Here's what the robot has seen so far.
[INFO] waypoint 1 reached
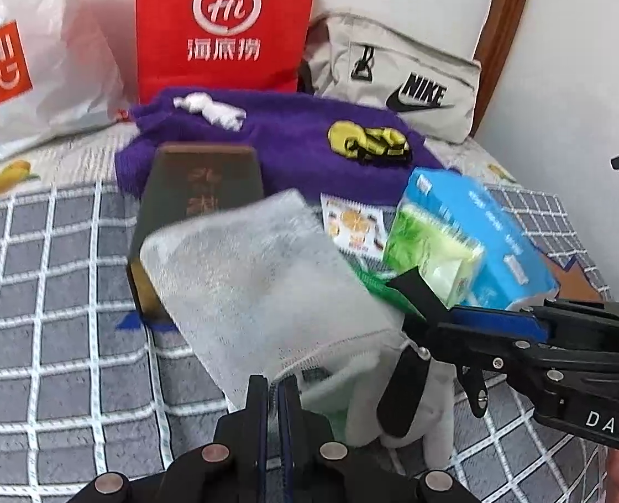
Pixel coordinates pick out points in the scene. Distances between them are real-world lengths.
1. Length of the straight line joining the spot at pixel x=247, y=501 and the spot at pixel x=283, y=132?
37.9 cm
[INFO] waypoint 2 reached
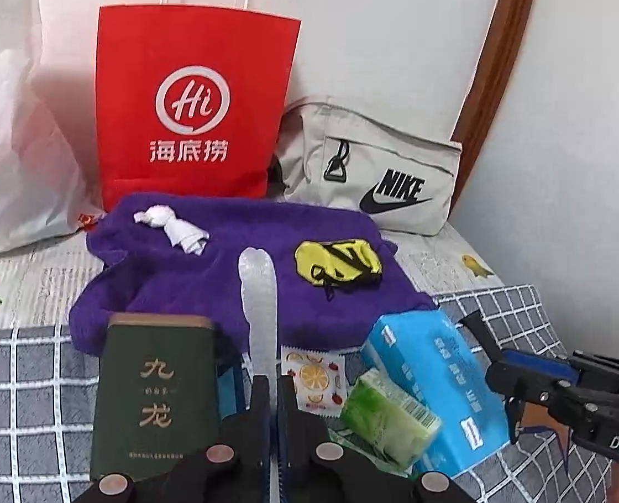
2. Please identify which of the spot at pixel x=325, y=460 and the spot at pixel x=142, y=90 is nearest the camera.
the spot at pixel x=325, y=460
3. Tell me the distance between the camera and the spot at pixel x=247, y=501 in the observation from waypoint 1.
5.8 cm
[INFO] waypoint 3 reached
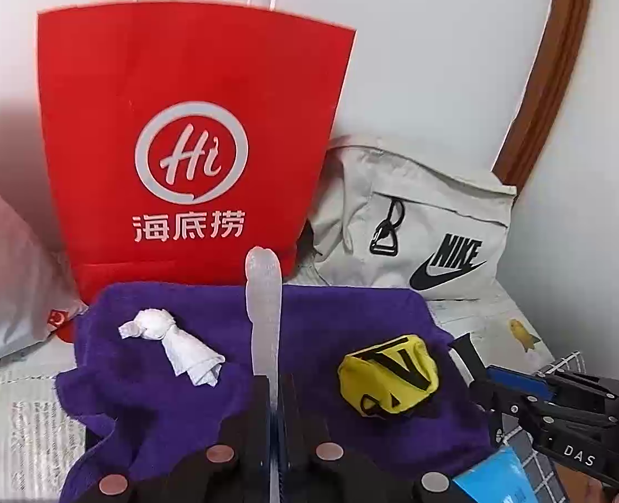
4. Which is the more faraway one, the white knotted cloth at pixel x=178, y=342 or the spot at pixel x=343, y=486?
the white knotted cloth at pixel x=178, y=342
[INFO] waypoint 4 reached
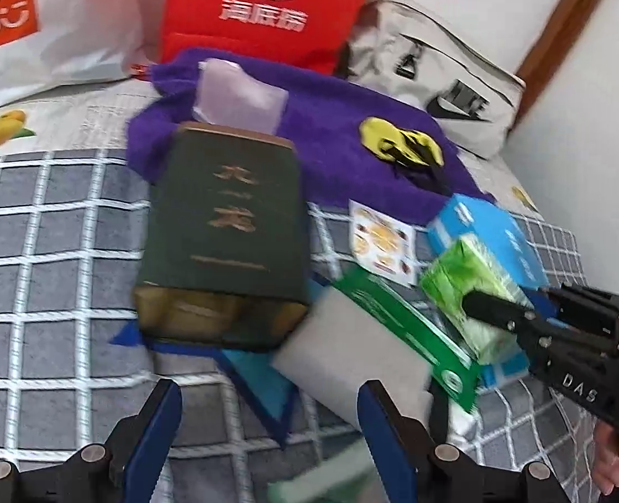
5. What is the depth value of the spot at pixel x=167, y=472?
12.0 cm
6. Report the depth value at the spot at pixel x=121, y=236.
19.0 cm
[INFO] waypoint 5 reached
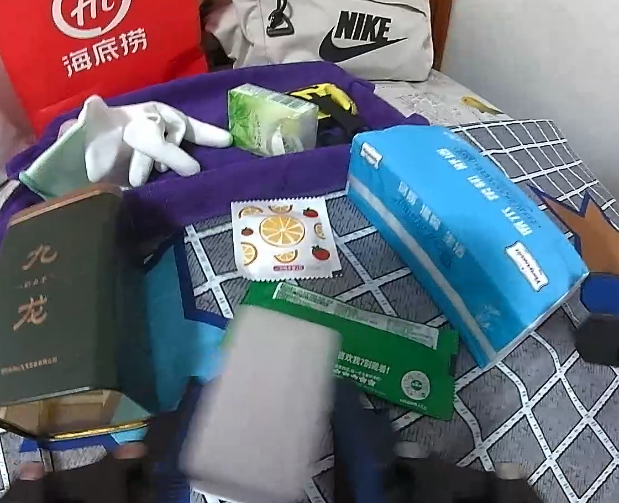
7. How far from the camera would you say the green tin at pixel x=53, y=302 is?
10.9 cm
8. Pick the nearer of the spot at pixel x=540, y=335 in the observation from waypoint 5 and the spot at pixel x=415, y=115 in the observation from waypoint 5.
the spot at pixel x=540, y=335 in the observation from waypoint 5
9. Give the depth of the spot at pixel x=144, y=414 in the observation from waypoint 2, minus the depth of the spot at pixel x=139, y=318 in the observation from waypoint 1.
-3.1 cm
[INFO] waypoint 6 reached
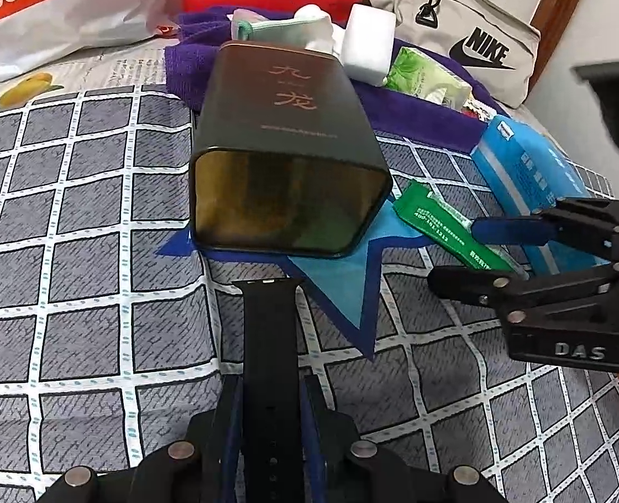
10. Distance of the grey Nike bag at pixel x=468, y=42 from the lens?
39.1 cm
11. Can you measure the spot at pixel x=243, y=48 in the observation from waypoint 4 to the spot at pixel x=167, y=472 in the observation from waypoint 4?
42.4 cm
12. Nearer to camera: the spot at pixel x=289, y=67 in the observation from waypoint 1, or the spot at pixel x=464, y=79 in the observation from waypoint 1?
the spot at pixel x=289, y=67 in the observation from waypoint 1
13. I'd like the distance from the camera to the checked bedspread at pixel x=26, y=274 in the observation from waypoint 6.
12.3 cm
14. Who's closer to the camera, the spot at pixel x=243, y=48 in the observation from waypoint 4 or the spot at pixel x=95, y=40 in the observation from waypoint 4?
the spot at pixel x=95, y=40 in the observation from waypoint 4
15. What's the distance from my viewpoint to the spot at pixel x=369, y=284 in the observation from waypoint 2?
40.9 cm
